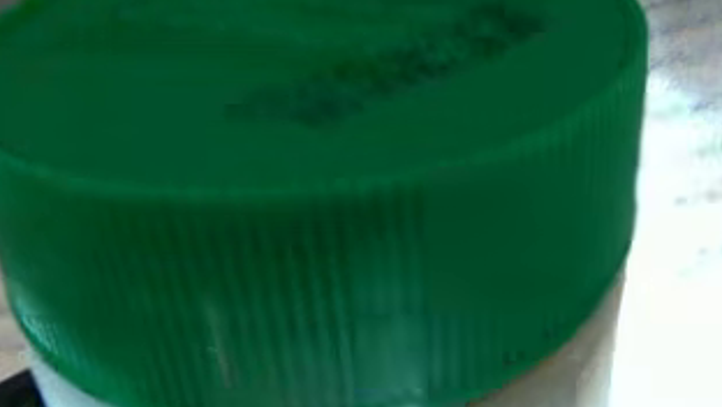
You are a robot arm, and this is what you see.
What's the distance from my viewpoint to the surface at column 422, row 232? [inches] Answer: ~2.5 in
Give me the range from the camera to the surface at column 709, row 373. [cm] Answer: ~14.9 cm
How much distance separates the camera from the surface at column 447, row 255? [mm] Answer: ~64 mm
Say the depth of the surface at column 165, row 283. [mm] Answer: ~64 mm
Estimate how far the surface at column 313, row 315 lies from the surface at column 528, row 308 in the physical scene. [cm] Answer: ~2.1 cm
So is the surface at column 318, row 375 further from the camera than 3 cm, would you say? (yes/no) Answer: yes
